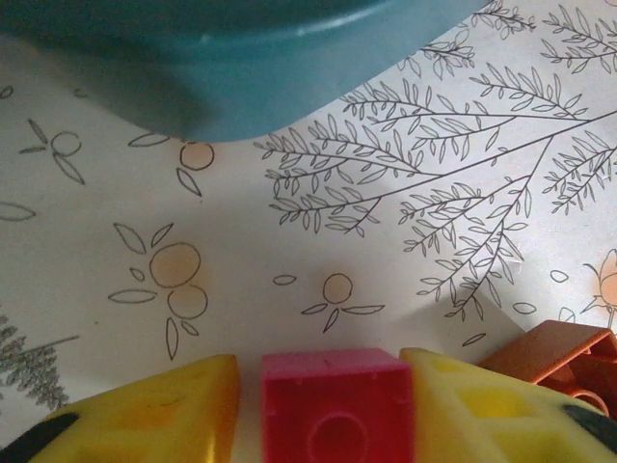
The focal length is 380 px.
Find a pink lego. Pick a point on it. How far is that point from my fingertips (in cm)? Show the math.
Where the fingertips would meet: pixel (319, 369), depth: about 9.4 cm
Pink lego: pixel (333, 405), depth: about 7.7 cm
Forward = object depth - fingertip depth = 7.7 - 9.4 = -1.7 cm
Right of the fingertips: about 0.3 cm
Down from the fingertips: about 0.1 cm
Straight-line distance = sqrt(forward^2 + right^2 + down^2) = sqrt((-1.7)^2 + 0.3^2 + 0.1^2) = 1.7 cm
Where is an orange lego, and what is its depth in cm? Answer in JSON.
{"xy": [559, 352], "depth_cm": 8.9}
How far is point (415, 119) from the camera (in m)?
0.11
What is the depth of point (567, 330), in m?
0.10
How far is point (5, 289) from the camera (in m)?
0.09
